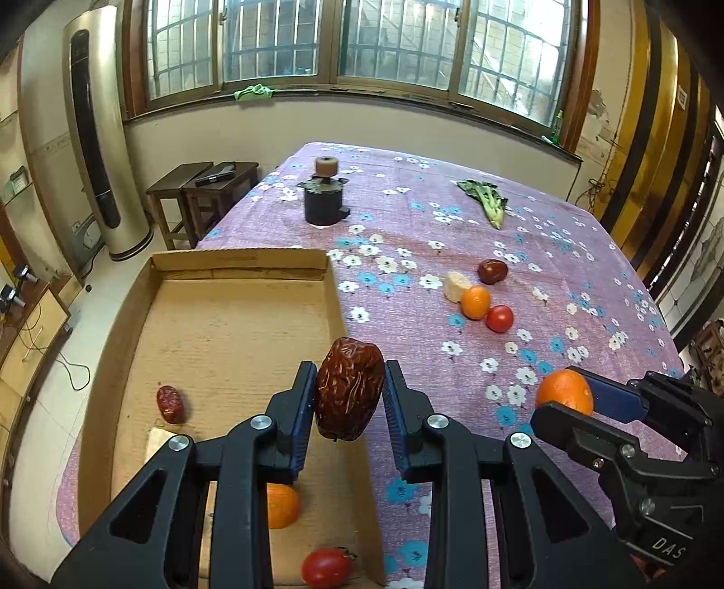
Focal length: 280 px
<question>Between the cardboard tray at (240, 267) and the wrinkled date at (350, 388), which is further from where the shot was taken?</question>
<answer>the cardboard tray</answer>
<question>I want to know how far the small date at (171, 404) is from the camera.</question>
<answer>17 cm</answer>
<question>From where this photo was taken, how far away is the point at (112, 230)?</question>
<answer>129 cm</answer>
